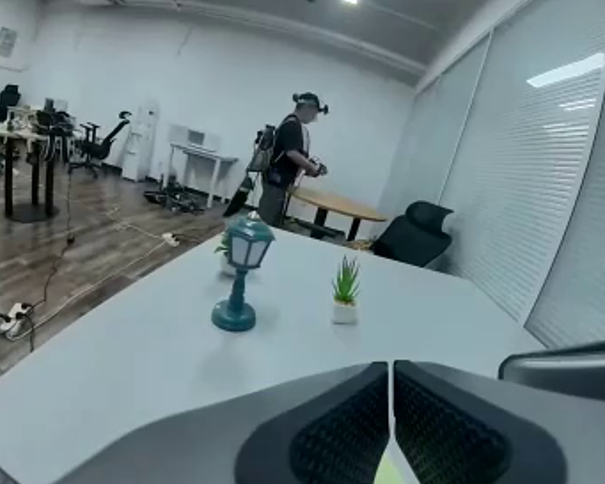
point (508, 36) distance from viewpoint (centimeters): 106.1
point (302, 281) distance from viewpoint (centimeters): 68.2
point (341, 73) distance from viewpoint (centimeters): 350.3
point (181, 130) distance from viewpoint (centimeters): 364.5
